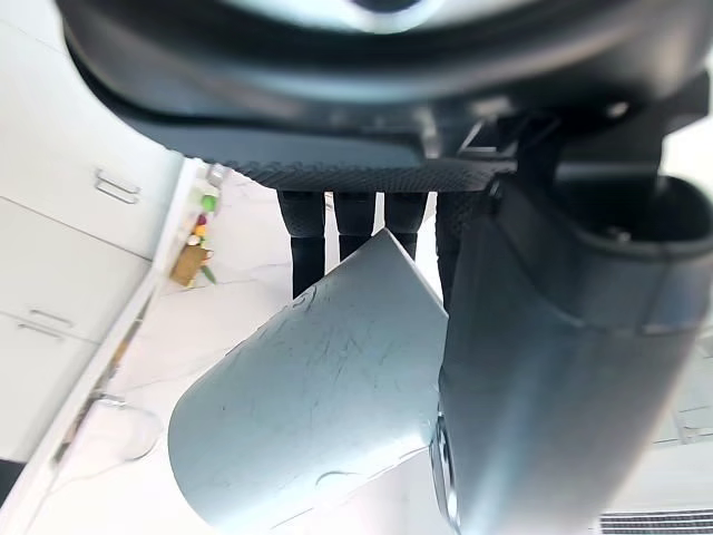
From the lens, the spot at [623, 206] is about 0.04 m away.
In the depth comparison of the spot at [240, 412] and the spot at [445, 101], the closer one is the spot at [445, 101].
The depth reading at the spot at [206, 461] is 0.09 m.
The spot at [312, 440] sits 0.09 m from the camera.
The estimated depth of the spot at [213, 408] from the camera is 0.10 m.
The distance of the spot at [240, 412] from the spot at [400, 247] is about 0.07 m.
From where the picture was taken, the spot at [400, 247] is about 0.09 m away.
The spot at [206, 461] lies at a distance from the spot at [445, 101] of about 0.11 m.
